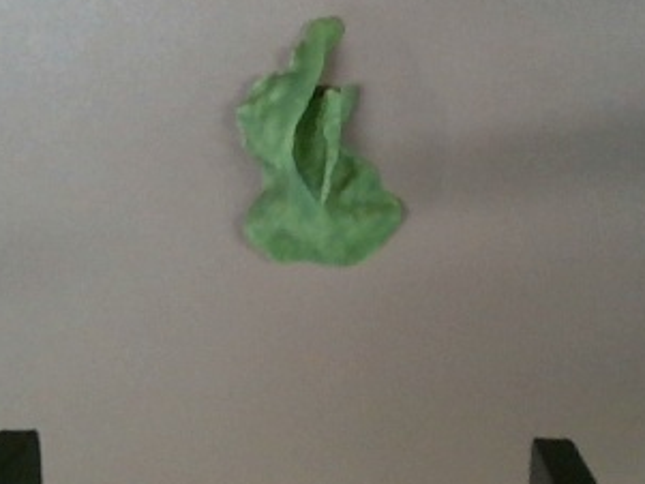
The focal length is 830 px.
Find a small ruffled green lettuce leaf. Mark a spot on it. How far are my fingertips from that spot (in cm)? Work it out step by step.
Where the fingertips would meet: pixel (286, 479), depth: about 16.4 cm
Small ruffled green lettuce leaf: pixel (324, 208), depth: about 38.9 cm
Ahead = object depth - fingertip depth = 38.9 - 16.4 = 22.5 cm
Right of the fingertips: about 0.4 cm
Down from the fingertips: about -4.2 cm
Total distance = sqrt(ahead^2 + right^2 + down^2) = sqrt(22.5^2 + 0.4^2 + (-4.2)^2) = 22.9 cm
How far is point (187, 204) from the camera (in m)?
0.43
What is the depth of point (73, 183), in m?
0.42
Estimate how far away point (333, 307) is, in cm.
44.2
